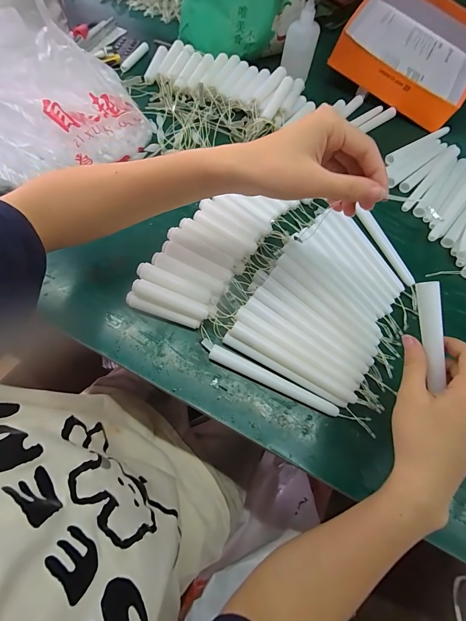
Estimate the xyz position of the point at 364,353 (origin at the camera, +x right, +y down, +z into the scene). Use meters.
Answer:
(0.147, 0.048, 0.336)

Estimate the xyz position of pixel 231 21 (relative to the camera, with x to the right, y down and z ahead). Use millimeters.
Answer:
(-3, -473, 480)

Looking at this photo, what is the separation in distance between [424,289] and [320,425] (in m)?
0.170

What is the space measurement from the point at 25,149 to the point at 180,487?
544 millimetres

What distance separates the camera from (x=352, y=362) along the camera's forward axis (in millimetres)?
331

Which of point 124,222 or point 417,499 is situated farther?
point 124,222

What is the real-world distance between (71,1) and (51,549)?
95.1cm

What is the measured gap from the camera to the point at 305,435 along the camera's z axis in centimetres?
31.3

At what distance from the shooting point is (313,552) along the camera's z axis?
0.250m

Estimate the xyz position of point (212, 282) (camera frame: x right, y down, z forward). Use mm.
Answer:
(-25, -33, 348)

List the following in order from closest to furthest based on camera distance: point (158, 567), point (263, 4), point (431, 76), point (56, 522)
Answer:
point (56, 522), point (158, 567), point (263, 4), point (431, 76)

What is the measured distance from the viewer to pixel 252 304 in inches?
13.45

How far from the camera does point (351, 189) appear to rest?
22.5 centimetres

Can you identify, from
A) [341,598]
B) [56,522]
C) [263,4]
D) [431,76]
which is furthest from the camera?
[431,76]

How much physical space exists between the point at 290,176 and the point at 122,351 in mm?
251

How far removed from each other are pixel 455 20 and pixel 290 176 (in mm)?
718

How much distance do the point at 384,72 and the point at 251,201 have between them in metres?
0.323

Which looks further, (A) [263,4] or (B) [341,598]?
(A) [263,4]

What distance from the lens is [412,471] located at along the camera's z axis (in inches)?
8.63

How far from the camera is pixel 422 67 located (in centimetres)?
56.5

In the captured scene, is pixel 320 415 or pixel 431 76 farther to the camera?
pixel 431 76

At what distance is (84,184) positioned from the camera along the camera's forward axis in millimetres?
252

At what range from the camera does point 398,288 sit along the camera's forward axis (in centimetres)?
38.7
